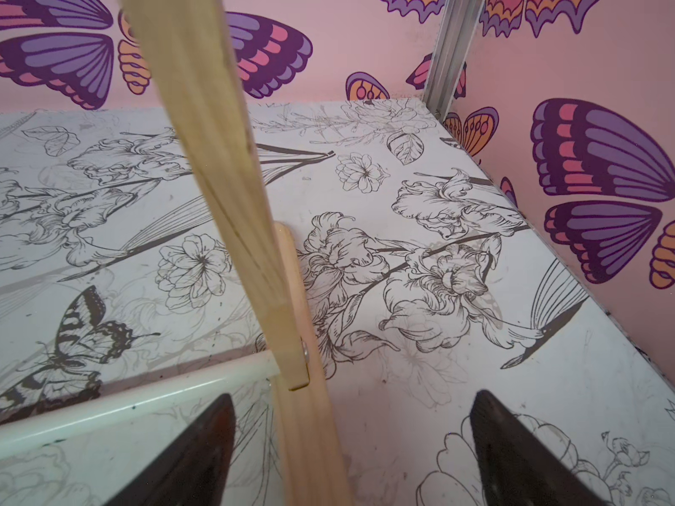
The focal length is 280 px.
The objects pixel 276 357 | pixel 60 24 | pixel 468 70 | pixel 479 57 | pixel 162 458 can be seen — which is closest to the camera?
pixel 162 458

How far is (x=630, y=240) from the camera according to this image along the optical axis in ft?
0.77

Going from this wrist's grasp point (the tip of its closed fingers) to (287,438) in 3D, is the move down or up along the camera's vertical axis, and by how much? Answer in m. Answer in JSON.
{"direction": "down", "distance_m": 0.037}

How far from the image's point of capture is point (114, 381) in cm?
17.0

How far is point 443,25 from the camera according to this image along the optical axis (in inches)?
15.38

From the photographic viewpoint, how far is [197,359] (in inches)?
7.02

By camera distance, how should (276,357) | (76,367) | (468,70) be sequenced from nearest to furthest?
(276,357) → (76,367) → (468,70)

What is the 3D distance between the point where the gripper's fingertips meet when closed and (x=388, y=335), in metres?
0.10

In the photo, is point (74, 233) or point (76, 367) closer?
point (76, 367)

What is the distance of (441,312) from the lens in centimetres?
20.6

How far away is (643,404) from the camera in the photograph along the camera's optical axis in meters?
0.17

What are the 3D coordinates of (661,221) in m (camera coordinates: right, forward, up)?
(0.261, 0.213, 0.024)

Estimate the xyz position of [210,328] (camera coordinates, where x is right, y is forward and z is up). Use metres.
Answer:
(-0.082, 0.191, -0.045)

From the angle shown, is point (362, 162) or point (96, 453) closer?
point (96, 453)

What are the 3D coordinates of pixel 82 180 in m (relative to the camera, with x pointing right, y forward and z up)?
(-0.231, 0.271, 0.062)

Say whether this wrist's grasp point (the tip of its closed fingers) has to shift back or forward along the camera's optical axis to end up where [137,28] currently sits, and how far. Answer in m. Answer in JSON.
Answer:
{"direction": "back", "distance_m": 0.051}

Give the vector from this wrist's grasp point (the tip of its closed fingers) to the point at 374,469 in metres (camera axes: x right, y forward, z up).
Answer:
(0.013, 0.052, -0.055)

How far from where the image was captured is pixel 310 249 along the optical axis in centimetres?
23.5

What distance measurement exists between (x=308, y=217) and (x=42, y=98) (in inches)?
14.36

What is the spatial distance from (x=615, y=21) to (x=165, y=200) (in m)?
0.41

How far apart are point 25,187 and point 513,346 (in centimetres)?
41.3

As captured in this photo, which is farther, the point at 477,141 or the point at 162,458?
the point at 477,141

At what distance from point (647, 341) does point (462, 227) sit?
0.596 feet

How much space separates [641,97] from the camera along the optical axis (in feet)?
0.70

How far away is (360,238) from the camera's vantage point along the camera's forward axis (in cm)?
24.7

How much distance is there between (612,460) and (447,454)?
96mm

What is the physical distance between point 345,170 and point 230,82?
0.26 m
